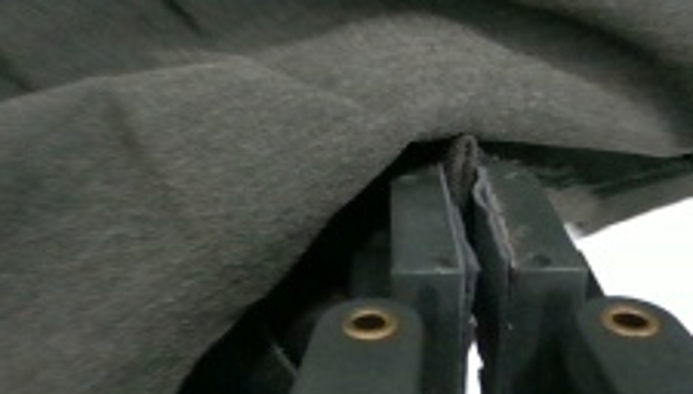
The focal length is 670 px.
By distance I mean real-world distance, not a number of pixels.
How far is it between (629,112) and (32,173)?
5.29 inches

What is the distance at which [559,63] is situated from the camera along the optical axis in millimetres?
163

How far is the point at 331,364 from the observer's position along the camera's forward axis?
0.066 m

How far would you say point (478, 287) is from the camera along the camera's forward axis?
0.092 m

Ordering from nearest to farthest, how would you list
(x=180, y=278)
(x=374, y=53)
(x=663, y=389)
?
(x=663, y=389) < (x=180, y=278) < (x=374, y=53)

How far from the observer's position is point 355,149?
113mm

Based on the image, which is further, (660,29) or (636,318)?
(660,29)

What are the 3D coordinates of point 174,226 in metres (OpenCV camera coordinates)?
(-0.027, 0.005, 0.109)

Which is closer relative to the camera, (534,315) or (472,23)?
(534,315)

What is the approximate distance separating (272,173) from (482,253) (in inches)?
1.52

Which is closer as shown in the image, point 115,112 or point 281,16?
point 115,112

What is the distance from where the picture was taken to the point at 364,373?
0.065 m

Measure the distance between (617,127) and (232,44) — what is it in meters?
0.097

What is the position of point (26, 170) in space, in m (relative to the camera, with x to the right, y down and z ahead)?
(-0.051, -0.004, 0.111)

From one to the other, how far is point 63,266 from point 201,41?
0.246ft

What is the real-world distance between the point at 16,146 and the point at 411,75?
0.073 metres

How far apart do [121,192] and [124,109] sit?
1.5 cm

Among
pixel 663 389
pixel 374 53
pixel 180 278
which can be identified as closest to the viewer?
pixel 663 389

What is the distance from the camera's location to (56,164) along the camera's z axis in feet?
0.369

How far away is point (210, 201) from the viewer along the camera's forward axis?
0.361 ft

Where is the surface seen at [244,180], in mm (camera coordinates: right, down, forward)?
(-16, -3, 112)

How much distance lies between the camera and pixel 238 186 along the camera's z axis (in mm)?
111

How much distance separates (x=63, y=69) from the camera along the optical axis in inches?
5.81
